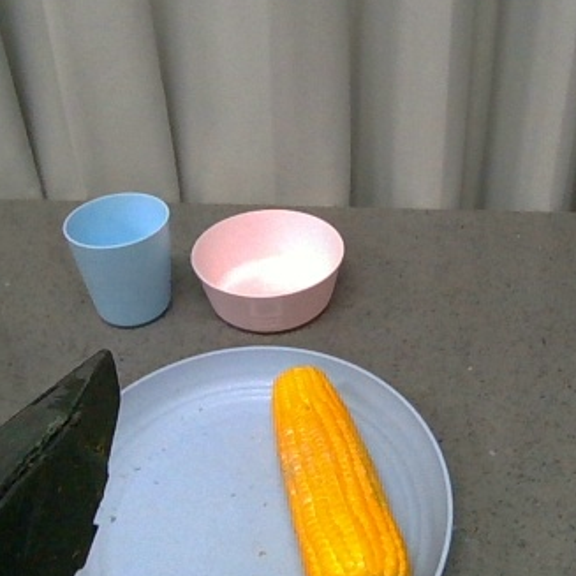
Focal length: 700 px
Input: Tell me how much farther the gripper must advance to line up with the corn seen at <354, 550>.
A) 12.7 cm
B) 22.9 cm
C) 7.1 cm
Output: A
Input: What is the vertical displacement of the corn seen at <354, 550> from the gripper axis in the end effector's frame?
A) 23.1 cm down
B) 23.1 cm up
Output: A
